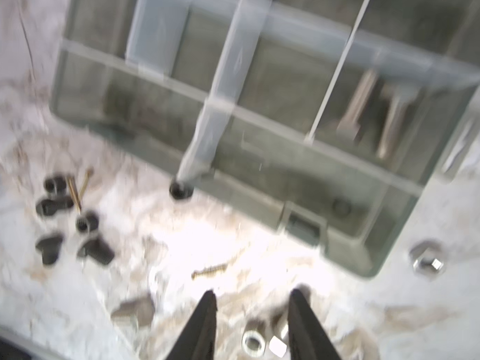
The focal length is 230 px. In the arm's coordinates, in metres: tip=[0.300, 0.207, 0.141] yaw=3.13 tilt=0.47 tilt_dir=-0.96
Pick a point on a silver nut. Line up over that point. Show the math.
Silver nut: at (253, 342)
Going straight down, the gripper lands at: (282, 233)
Offset right in the image ≈ -0.035 m
Offset up in the image ≈ -0.125 m
Image right, in the arm's axes = (cos(yaw), sin(yaw)) = (cos(3.13), sin(3.13)) = (-1.000, 0.012)
Image up, in the arm's axes = (-sin(yaw), cos(yaw)) = (-0.012, -1.000)
Move = offset right × image right + offset up × image up = -0.035 × (-1.000, 0.012) + (-0.125) × (-0.012, -1.000) = (0.037, 0.125) m
Target = tip + move = (0.300, 0.207) + (0.037, 0.125) = (0.337, 0.332) m
Length of the move = √(0.037² + 0.125²) = 0.130 m
Lined up already (within 0.02 m)? 0.130 ≥ 0.02, so no
